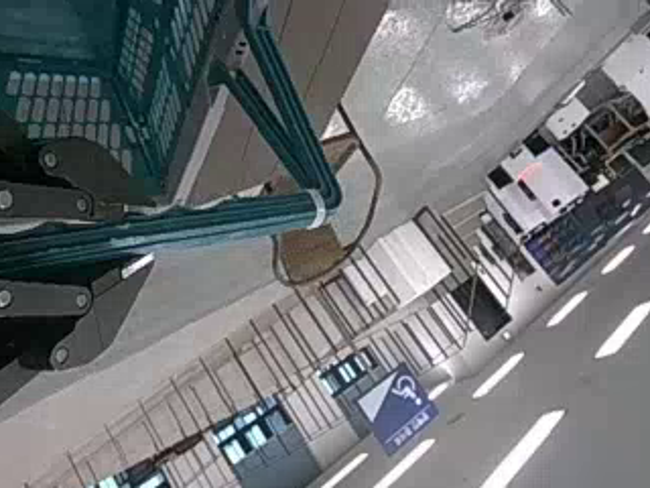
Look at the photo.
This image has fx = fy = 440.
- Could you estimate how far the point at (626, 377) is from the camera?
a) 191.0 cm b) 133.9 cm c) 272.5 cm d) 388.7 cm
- d)
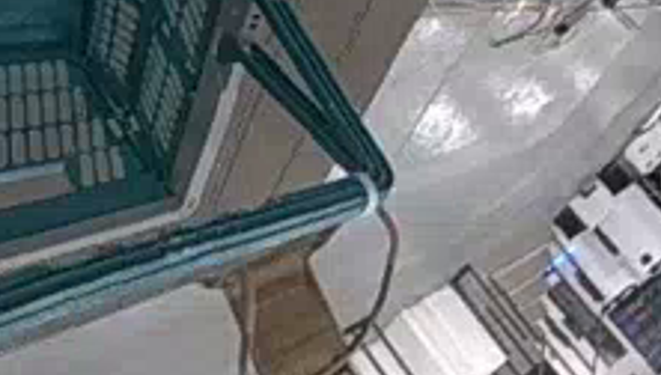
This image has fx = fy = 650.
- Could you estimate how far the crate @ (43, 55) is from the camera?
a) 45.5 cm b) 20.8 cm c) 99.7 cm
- a)
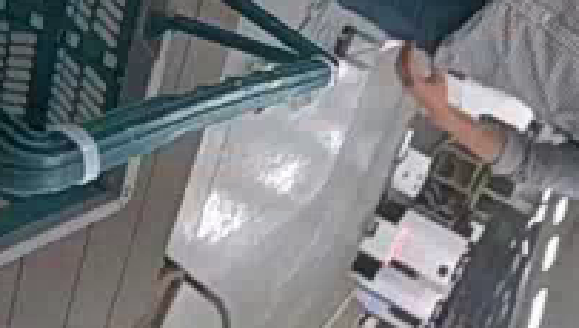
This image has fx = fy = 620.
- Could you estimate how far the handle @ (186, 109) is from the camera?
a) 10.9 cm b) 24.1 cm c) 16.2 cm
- b)
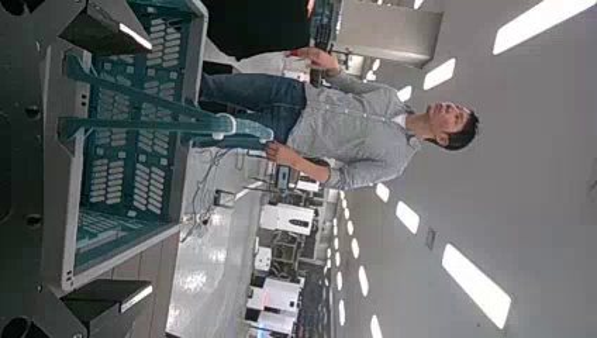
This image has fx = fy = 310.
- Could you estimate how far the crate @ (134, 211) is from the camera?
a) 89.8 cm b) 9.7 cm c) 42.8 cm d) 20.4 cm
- c)
